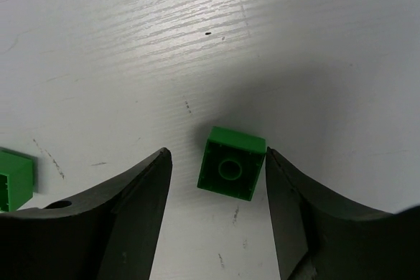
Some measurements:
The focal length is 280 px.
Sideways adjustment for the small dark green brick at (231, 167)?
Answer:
right 0.7 centimetres
